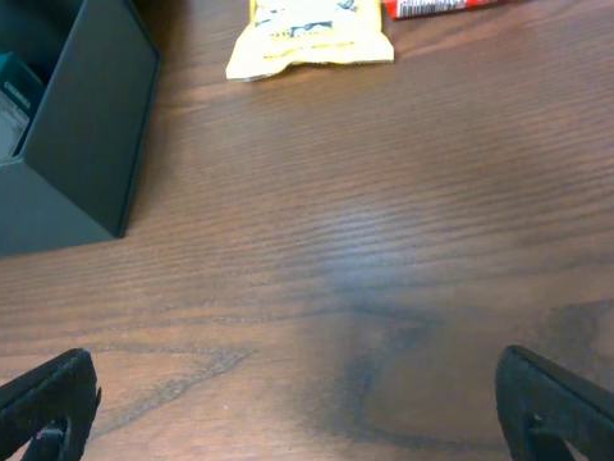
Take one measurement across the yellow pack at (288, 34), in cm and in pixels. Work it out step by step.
Real size ≈ 9.8 cm
Edges: (236, 42), (379, 22)
Apparent size = sqrt((379 - 236)^2 + (42 - 22)^2) = 144 px
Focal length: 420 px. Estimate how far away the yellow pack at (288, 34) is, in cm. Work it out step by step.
Depth = focal length * real size / apparent size = 420 * 9.8 / 144 = 28.6 cm
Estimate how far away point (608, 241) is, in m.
0.183
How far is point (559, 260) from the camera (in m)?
0.184
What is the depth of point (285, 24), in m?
0.281
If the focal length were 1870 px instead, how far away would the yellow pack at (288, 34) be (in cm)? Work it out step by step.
Depth = focal length * real size / apparent size = 1870 * 9.8 / 144 = 127.3 cm
